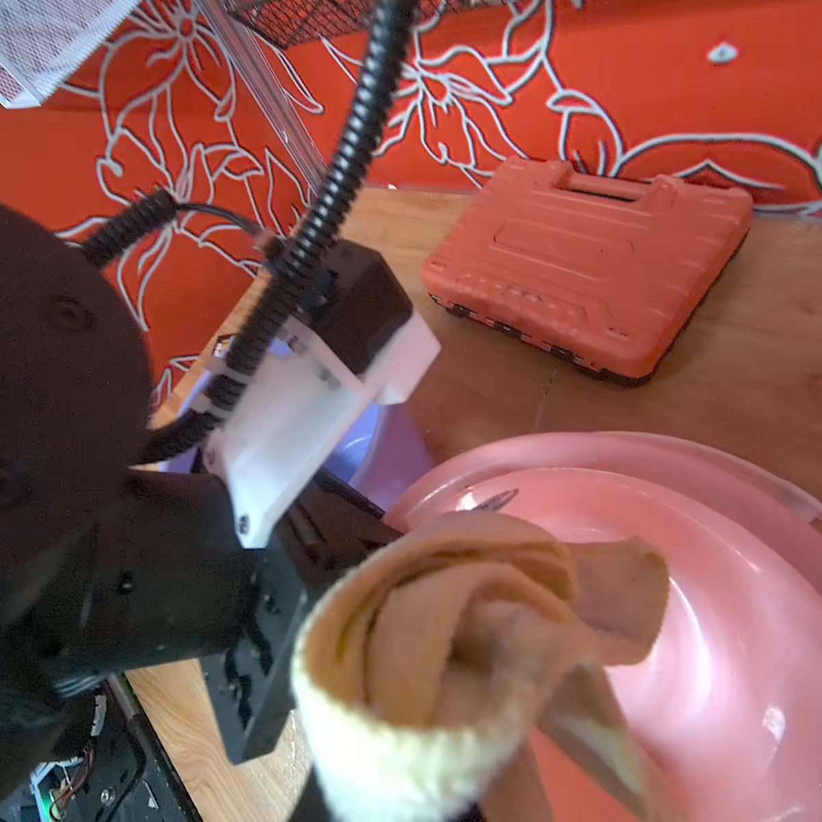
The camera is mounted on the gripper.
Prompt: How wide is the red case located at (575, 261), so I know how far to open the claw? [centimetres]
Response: 26.9

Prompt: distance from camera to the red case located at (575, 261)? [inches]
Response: 17.8

